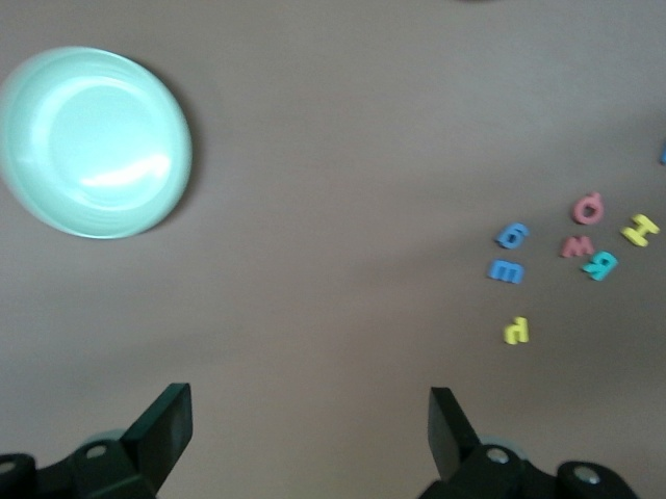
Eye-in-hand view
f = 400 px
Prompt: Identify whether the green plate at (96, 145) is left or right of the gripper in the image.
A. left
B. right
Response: A

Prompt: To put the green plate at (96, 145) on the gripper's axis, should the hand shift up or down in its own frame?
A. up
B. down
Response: A

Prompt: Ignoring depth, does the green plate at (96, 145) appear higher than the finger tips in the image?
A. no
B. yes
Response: B

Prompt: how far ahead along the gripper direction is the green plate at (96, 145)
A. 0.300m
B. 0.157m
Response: A

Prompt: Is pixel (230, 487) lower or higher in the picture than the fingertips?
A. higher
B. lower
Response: B

